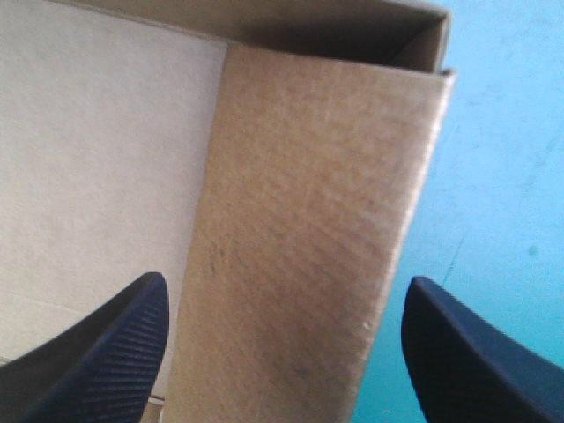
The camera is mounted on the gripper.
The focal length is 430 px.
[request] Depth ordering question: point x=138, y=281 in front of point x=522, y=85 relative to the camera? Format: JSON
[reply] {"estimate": true}
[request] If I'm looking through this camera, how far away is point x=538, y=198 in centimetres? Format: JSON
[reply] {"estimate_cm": 19.9}
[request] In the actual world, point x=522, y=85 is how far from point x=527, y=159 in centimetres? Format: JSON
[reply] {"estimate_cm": 3.3}
